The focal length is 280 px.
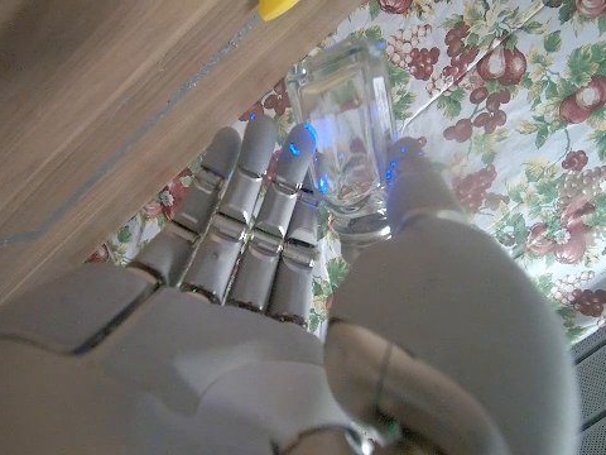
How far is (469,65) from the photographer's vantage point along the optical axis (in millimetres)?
584

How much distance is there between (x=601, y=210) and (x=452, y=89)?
1.277ft

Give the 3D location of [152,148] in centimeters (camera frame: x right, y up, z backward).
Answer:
(-20.8, 10.0, -37.7)

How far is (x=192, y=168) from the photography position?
0.584 m

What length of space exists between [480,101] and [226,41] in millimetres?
519

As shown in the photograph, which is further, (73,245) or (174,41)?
(73,245)

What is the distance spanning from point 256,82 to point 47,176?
1.095 feet

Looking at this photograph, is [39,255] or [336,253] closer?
[39,255]

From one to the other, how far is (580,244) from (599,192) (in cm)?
10.1

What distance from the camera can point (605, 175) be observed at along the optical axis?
24.33 inches

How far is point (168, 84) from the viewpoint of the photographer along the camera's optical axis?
0.286 meters

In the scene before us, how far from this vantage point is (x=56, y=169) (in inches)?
10.10

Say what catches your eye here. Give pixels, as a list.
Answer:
- clear glass salt shaker (344,120)

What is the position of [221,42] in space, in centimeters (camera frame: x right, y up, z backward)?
(-8.7, 18.0, -29.9)

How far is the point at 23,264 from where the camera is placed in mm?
371

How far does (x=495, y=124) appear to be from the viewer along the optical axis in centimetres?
60.0

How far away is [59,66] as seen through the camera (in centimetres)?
17.5
